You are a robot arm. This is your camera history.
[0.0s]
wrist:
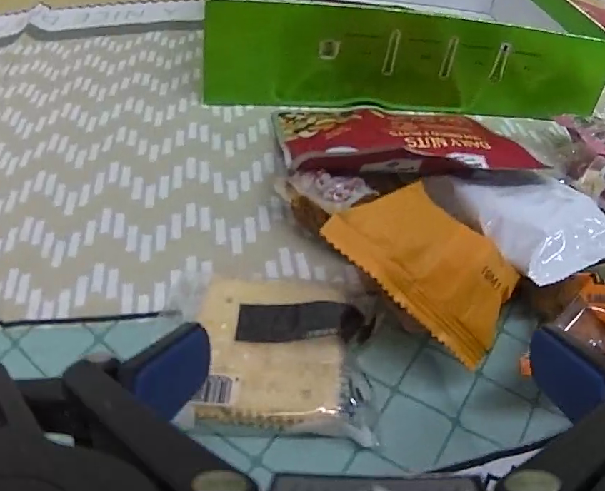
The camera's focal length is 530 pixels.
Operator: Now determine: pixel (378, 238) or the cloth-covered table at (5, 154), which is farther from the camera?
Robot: the cloth-covered table at (5, 154)
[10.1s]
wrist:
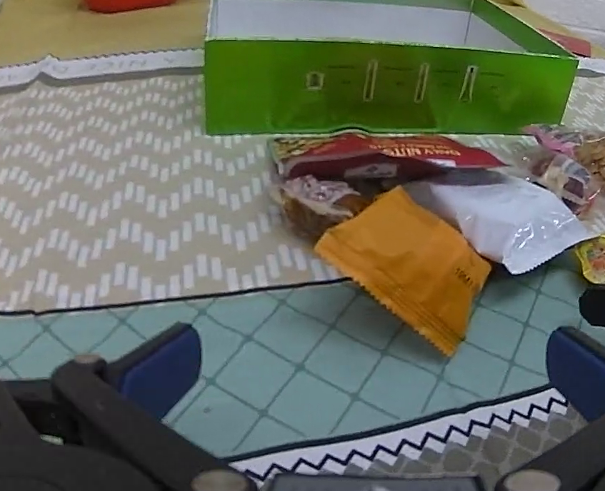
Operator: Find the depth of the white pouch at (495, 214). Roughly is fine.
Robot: 0.25 metres
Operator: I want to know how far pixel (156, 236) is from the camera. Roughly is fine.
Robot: 0.27 metres
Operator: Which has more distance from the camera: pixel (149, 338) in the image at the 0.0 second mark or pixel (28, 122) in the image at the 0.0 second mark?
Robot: pixel (28, 122) in the image at the 0.0 second mark
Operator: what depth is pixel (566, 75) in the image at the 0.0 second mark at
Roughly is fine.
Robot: 0.32 metres
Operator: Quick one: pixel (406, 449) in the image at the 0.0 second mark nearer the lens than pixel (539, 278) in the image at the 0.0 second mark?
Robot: yes
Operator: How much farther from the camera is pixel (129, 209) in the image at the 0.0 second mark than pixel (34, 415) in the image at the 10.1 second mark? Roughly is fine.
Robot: 0.16 metres
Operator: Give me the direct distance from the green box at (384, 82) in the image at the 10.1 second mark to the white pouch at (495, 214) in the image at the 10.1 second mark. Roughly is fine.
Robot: 0.14 metres
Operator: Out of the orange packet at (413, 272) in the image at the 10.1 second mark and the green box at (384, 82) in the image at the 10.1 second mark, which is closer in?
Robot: the orange packet
